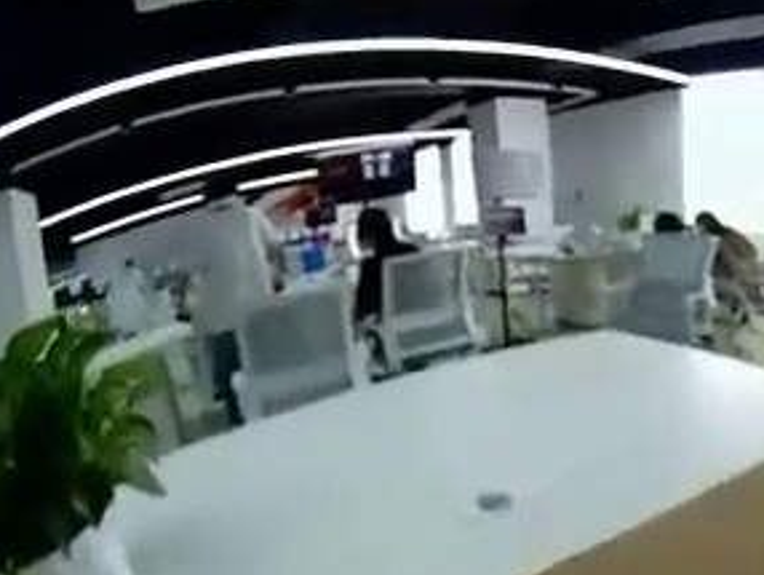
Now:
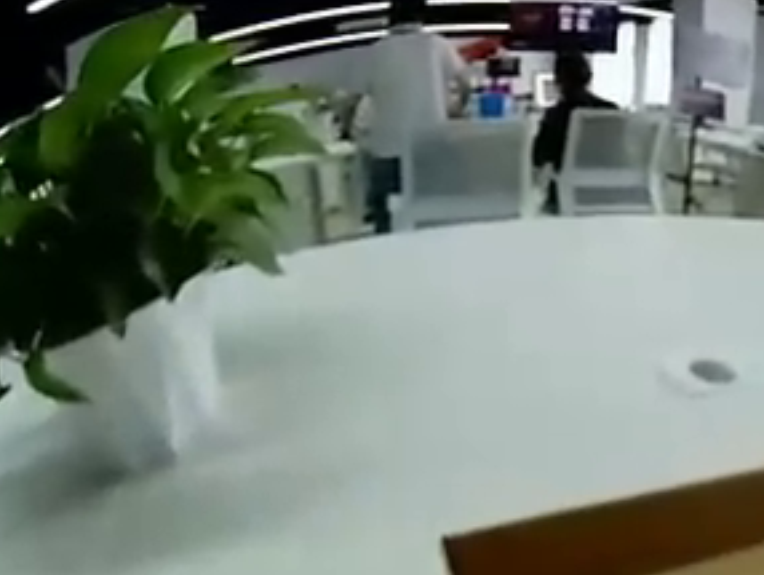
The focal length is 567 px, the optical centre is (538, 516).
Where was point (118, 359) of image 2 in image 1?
[66, 574]
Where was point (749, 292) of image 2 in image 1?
[532, 419]
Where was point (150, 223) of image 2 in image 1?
[75, 471]
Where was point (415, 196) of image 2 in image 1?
[255, 371]
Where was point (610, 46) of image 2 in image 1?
[410, 186]
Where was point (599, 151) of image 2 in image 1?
[413, 294]
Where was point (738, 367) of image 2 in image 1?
[518, 491]
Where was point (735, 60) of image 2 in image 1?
[529, 171]
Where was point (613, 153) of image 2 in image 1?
[425, 294]
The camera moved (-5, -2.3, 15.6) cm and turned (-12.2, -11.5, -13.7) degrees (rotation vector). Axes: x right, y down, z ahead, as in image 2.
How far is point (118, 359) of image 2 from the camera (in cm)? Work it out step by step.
Same point in image 1: (66, 574)
Lens distortion: too large to triangulate
Depth by eye ~ 30.0 cm
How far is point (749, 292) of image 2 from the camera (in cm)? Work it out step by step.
Same point in image 1: (532, 419)
Lens distortion: too large to triangulate
Depth by eye ~ 62.9 cm
